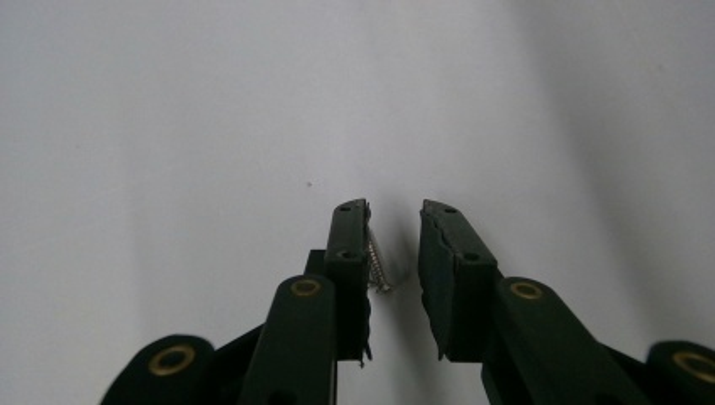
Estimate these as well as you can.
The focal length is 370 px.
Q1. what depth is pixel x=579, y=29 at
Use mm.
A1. Its depth is about 136 millimeters.

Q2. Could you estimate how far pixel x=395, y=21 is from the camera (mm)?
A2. The depth is 147 millimeters.

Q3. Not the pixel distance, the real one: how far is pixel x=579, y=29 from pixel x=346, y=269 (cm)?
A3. About 13.1 centimeters apart.

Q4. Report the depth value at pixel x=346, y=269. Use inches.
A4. Close to 2.9 inches.

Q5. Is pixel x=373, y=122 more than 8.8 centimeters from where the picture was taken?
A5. yes

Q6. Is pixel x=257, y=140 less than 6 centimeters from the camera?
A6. no

